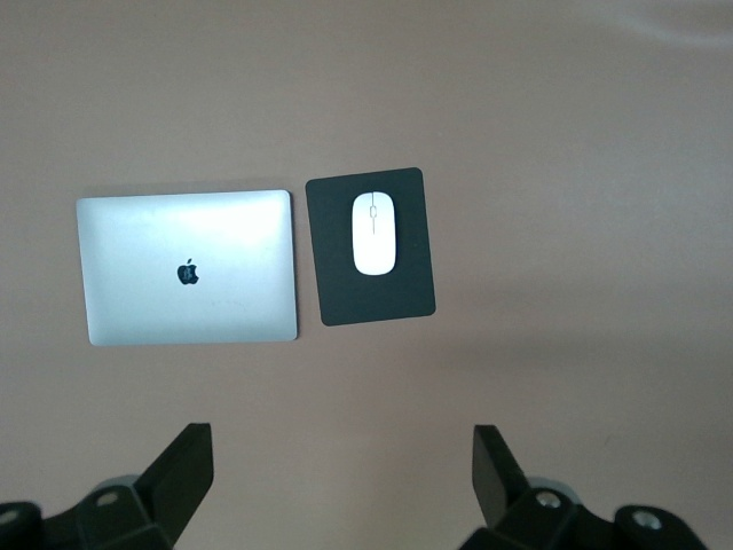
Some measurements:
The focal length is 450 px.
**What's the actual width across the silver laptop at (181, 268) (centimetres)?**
21.0 centimetres.

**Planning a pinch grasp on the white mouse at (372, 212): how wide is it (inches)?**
2.3 inches.

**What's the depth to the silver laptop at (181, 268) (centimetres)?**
62.7 centimetres.

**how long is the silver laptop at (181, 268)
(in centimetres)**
30.3 centimetres.

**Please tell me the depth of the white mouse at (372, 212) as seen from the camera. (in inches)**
23.9 inches.

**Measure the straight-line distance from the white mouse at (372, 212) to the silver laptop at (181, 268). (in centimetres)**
28.2 centimetres.

